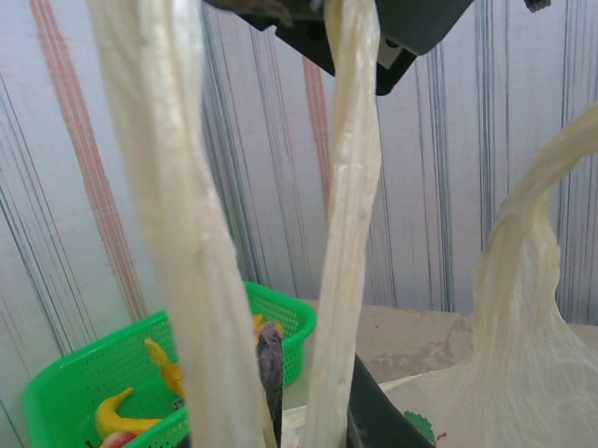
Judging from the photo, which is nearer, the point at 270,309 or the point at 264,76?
the point at 270,309

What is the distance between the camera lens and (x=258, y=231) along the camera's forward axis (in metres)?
0.878

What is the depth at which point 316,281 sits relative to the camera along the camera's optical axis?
0.850 m

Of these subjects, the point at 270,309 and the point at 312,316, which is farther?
the point at 270,309

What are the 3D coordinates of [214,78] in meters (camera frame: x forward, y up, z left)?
(0.803, 0.316, 0.179)

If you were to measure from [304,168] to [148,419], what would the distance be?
1.724ft

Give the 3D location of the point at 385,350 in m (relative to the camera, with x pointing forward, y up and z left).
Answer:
(0.595, -0.211, -0.148)

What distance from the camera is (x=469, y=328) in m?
0.613

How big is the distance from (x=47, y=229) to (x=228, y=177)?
405mm

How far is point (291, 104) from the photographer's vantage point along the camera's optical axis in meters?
0.745

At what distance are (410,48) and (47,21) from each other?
0.644m

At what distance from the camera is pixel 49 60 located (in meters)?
0.542

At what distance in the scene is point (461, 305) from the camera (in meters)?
0.716

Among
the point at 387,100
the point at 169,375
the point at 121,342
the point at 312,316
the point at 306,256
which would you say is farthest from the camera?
the point at 306,256

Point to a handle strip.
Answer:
[346,232]

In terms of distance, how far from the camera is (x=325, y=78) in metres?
0.701

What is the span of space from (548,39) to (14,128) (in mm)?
782

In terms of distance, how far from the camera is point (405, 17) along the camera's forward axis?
0.098 meters

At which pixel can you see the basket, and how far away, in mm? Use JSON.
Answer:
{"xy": [83, 372], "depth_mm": 549}
